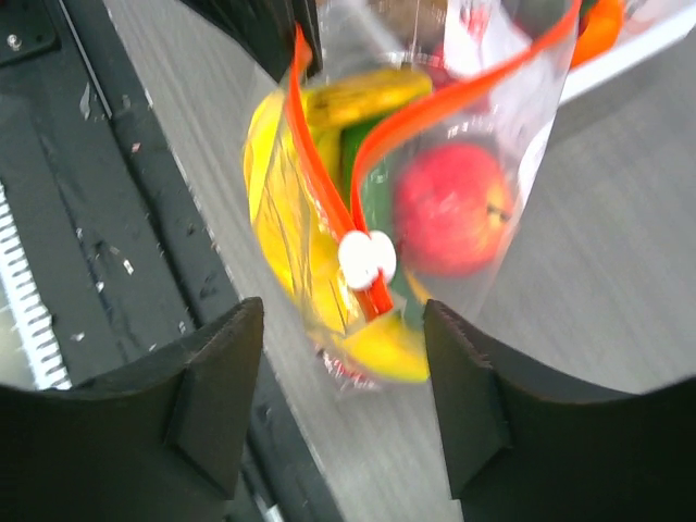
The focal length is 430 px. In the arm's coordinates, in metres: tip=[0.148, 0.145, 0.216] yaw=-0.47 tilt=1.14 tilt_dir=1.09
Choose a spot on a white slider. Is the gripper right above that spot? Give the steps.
White slider: pixel (367, 261)
Going straight down, the gripper lands at: (341, 312)
Error right in the image ≈ 0.006 m
Error up in the image ≈ 0.008 m
Image right, in the arm's axes = (cos(yaw), sin(yaw)) = (cos(-0.47), sin(-0.47)) = (0.892, -0.453)
Image up, in the arm's axes = (-sin(yaw), cos(yaw)) = (0.453, 0.892)
Move = error right * image right + error up * image up = 0.006 * (0.892, -0.453) + 0.008 * (0.453, 0.892) = (0.009, 0.004) m
New position = tip + move = (0.148, 0.145) + (0.009, 0.004) = (0.157, 0.149) m
Length of the move = sqrt(0.009^2 + 0.004^2) = 0.010 m
Lined up (within 0.02 m)? 0.010 < 0.02, so yes
